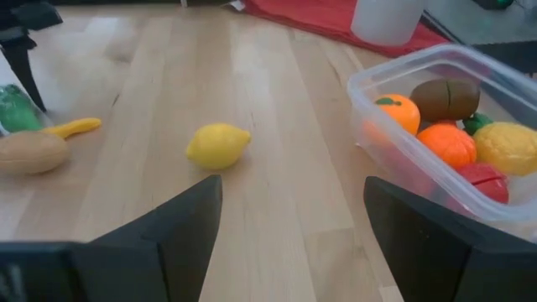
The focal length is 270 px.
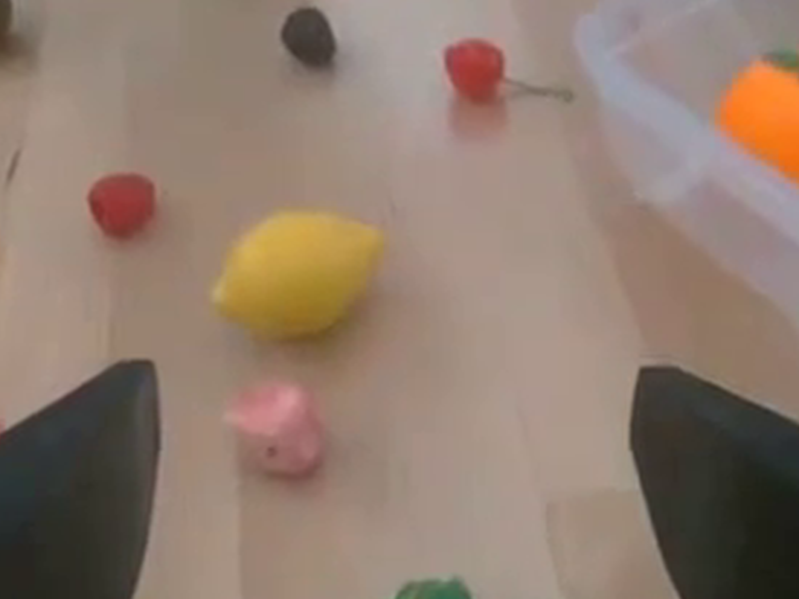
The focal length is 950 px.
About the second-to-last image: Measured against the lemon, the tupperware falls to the right in the image.
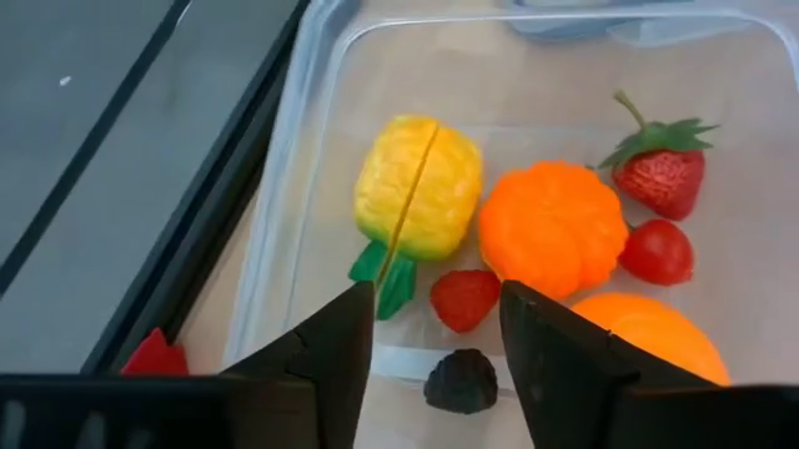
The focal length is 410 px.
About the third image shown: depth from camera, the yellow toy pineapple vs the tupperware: closer
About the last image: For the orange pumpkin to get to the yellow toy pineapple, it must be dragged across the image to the left.
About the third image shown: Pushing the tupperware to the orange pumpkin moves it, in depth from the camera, closer
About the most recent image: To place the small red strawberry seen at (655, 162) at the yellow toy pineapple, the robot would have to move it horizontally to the left in the image.
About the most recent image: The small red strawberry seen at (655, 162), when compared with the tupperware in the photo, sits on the right.
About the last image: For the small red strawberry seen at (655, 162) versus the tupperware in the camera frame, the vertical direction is down.
